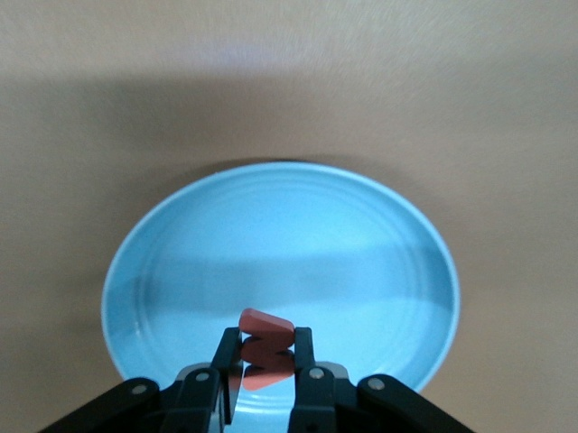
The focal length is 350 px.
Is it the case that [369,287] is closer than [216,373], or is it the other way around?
[216,373]

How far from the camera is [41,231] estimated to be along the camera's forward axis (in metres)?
0.190

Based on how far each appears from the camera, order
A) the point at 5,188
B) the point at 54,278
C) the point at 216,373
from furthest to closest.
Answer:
the point at 54,278 > the point at 5,188 > the point at 216,373

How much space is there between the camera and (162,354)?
0.699 feet

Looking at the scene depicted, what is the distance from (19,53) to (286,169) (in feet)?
0.429

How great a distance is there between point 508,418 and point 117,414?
0.970ft

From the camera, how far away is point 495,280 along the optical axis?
0.710ft

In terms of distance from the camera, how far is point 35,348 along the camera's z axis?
22.3 cm

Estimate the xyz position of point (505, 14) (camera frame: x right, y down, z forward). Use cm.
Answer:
(9.8, -9.3, 15.8)

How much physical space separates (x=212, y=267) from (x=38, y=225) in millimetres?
97

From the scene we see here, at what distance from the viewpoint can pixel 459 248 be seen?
0.206 metres

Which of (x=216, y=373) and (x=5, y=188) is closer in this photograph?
(x=216, y=373)

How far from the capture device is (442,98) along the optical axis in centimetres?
17.1

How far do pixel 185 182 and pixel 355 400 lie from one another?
13.0 cm

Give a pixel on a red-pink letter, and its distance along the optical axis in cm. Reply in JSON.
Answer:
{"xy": [265, 337], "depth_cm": 14.3}

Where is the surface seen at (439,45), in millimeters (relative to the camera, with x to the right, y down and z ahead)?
(69, -80, 161)

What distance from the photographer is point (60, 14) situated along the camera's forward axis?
15.1 centimetres

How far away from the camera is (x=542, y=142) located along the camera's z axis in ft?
0.597
